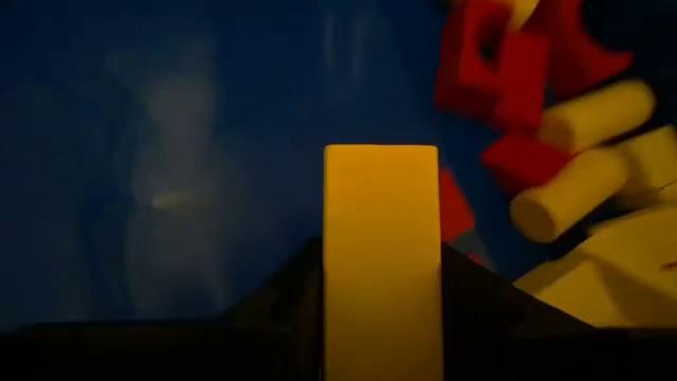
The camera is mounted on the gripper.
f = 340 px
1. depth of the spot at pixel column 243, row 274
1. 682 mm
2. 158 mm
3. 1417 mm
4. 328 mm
2
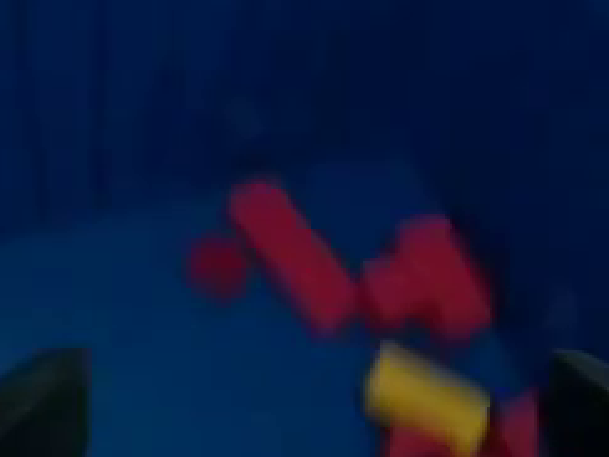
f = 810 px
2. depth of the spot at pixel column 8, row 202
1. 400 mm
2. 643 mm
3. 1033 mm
1
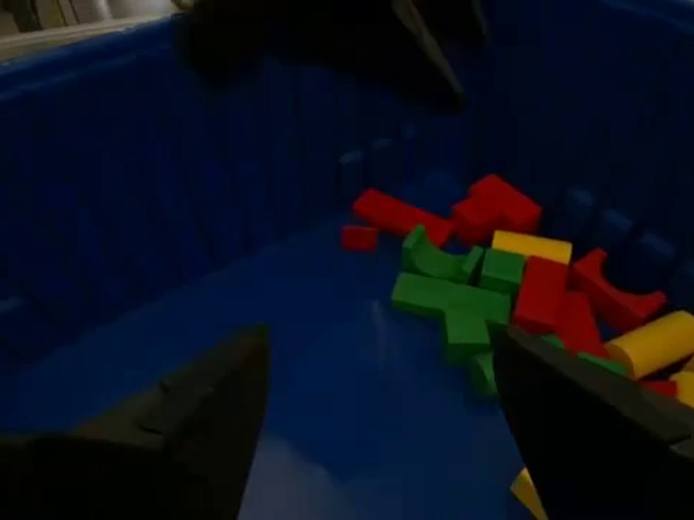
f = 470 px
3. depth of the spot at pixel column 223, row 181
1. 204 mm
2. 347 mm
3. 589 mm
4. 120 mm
2
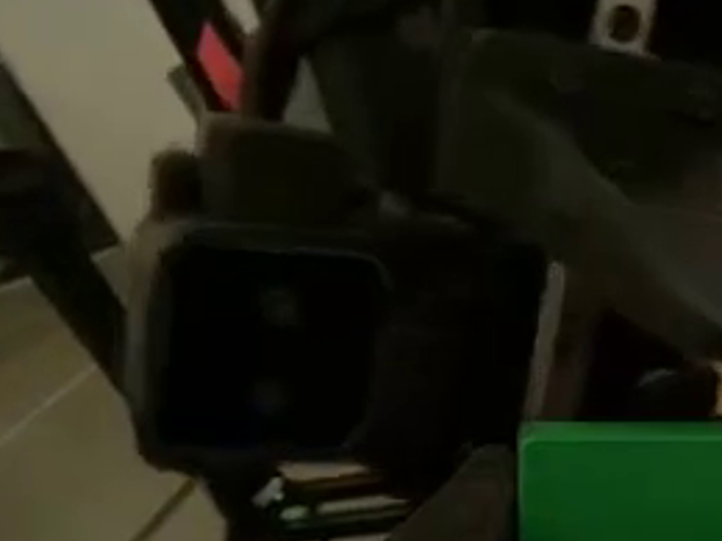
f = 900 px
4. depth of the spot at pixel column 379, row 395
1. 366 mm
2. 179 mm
2
